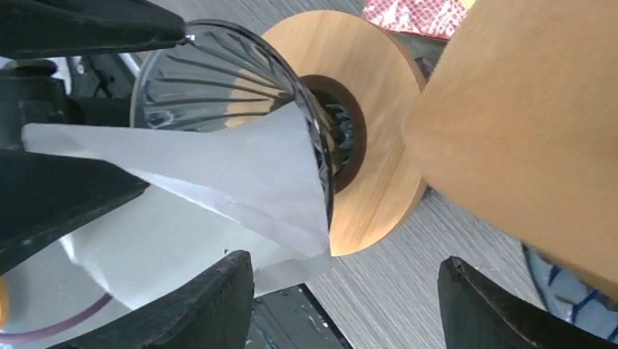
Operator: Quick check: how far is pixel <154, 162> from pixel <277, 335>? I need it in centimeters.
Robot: around 27.1 centimeters
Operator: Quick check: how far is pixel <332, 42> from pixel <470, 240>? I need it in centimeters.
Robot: around 15.1 centimeters
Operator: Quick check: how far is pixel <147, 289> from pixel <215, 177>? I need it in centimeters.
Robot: around 5.8 centimeters
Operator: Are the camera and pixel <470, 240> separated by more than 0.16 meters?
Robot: yes
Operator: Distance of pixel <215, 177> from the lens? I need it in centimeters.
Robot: around 15.7 centimeters
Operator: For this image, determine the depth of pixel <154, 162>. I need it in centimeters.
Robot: around 16.2 centimeters
